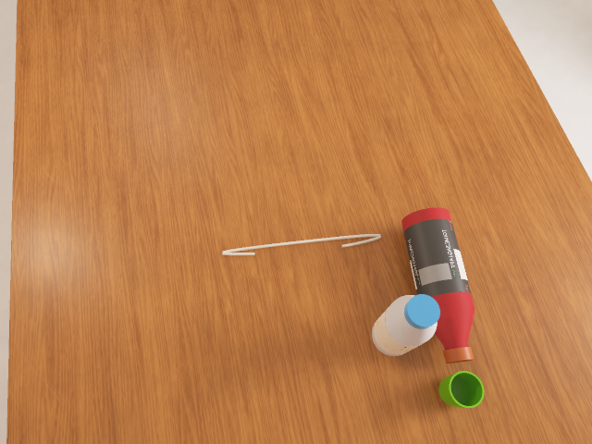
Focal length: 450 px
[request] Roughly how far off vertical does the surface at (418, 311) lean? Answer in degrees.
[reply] approximately 90 degrees
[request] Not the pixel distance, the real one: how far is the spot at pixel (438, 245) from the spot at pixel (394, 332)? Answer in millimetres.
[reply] approximately 131 mm
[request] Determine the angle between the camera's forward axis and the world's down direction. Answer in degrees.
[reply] approximately 23 degrees
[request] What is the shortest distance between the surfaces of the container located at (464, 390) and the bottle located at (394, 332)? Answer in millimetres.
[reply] approximately 47 mm
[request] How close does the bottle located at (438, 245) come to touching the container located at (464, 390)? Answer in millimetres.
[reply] approximately 11 mm
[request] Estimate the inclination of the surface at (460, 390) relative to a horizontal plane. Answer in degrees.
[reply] approximately 0 degrees
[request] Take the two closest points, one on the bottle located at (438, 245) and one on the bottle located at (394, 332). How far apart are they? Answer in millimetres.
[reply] approximately 10 mm
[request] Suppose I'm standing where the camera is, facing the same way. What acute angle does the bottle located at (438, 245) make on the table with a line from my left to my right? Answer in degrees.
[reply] approximately 84 degrees
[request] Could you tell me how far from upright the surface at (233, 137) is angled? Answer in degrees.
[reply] approximately 90 degrees
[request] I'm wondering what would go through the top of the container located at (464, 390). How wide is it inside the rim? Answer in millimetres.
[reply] approximately 33 mm
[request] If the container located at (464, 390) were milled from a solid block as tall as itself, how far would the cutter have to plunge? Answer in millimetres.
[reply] approximately 34 mm
